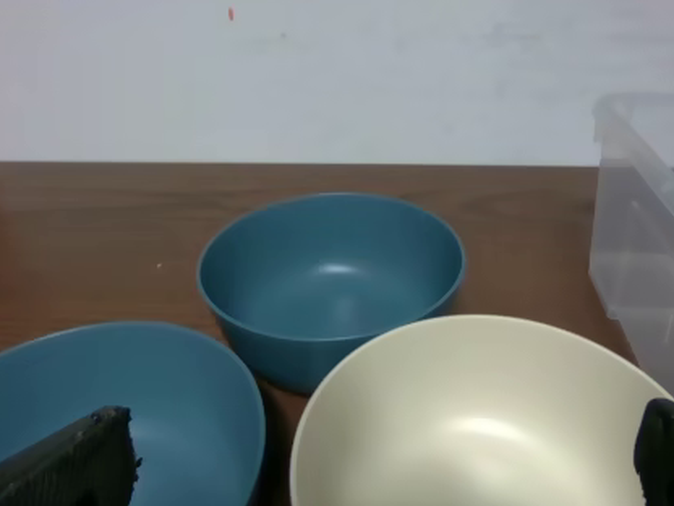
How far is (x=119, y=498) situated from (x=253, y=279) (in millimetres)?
299

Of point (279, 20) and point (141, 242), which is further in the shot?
point (279, 20)

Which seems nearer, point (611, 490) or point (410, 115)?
point (611, 490)

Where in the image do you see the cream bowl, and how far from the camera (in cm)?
[477,428], 28.0 cm

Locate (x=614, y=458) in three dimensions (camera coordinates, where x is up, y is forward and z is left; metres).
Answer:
(-0.096, 0.237, -0.130)

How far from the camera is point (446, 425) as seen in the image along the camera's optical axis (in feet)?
0.923

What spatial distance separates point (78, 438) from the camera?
3.25 inches

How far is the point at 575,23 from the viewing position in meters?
0.504

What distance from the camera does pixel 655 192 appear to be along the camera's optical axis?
24.4cm

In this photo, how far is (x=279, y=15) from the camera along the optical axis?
0.540m

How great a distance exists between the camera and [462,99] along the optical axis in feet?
1.840

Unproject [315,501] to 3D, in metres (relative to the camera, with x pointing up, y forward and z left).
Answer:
(-0.100, 0.213, 0.008)

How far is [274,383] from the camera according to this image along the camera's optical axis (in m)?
0.325

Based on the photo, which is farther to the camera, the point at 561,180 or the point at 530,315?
the point at 561,180

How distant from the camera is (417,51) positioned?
1.772ft

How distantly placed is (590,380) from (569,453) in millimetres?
41

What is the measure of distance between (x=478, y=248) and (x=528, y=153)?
19.8 cm

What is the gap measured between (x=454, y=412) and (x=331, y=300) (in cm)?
14.4
